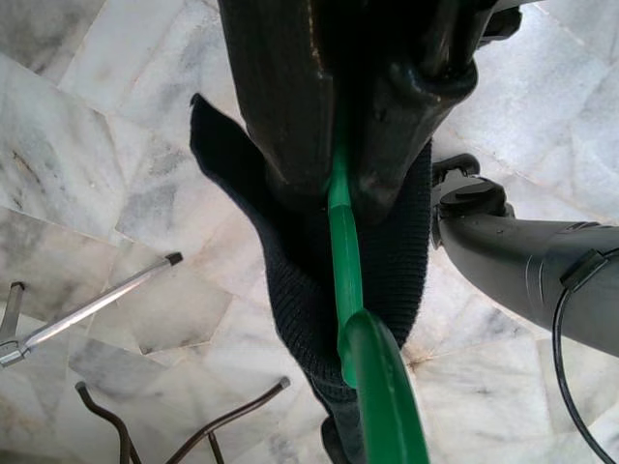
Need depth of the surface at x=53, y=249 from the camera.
963 millimetres

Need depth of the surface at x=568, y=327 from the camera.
269 millimetres

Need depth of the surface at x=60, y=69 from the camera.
801 millimetres

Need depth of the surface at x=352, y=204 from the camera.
89 millimetres

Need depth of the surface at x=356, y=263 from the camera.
85 millimetres

